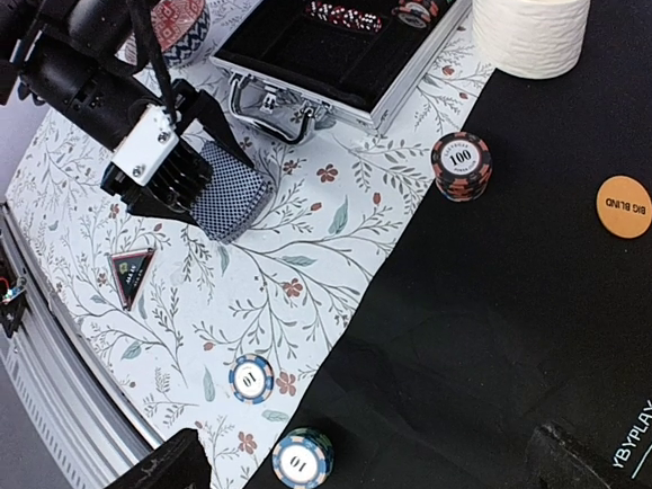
Question: Please report the left/right offset of the case @ [327, 72] from the gripper. [centimeters] No need to be exact. Reply in plain English.
Answer: 3 cm to the left to line up with the case @ [327, 72].

Question: How far do I shift left or right to line up with the orange disc @ [624, 206]? [centimeters] No need to be exact. Tell me briefly.
Answer: Roughly 19 cm to the right.

Question: How far must you still advance to be level with the case @ [327, 72]? [centimeters] No need to be exact. Tell me briefly.
Answer: Still 30 cm.

